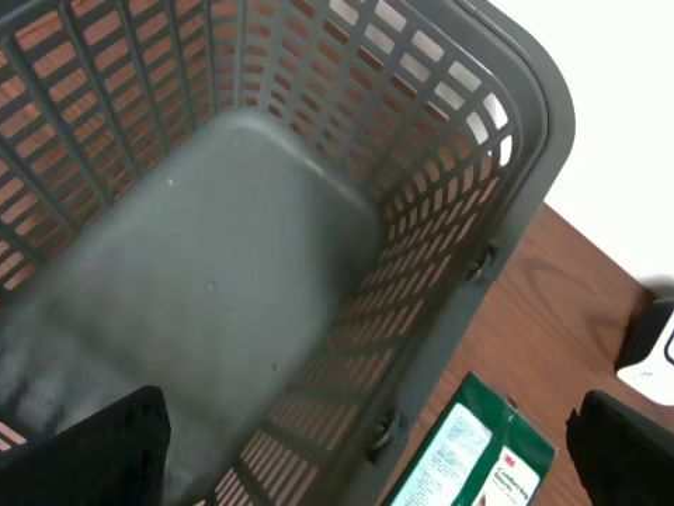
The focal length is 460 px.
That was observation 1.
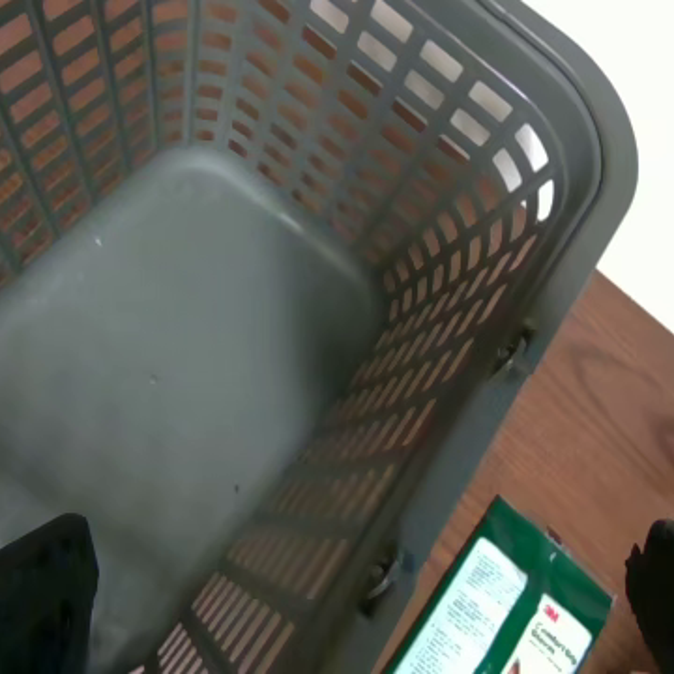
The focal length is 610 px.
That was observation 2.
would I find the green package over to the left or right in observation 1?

right

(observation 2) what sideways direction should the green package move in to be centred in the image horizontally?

left

